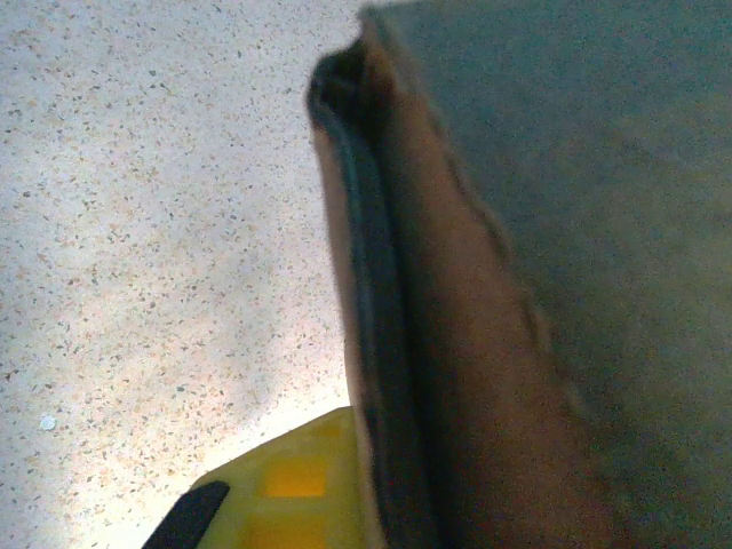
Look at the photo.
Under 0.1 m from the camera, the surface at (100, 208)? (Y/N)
N.
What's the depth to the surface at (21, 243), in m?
Approx. 0.236 m.
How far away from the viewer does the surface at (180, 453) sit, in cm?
Approx. 28.9 cm.
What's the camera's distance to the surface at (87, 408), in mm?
Approx. 253 mm.
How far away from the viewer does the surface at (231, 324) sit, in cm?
Approx. 31.9 cm.
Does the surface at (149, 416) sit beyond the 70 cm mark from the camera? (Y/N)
N.
